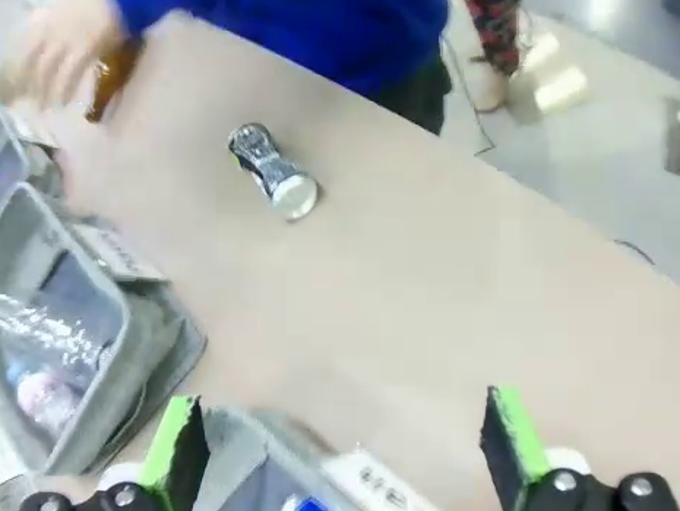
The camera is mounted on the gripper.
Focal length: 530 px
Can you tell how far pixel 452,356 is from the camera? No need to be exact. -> ~0.4 m
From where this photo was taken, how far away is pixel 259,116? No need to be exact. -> ~0.6 m
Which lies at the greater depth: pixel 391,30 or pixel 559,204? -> Pixel 559,204
